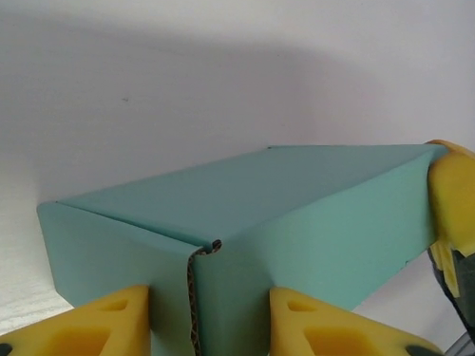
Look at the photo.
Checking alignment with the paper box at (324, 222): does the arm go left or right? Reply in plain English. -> My answer: right.
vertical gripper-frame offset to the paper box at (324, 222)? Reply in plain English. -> Go 1.2 cm up.
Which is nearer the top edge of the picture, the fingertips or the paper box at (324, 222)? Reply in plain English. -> The paper box at (324, 222) is closer to the top edge than the fingertips.
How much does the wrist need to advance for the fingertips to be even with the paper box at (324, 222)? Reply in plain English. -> Still 2.0 cm.
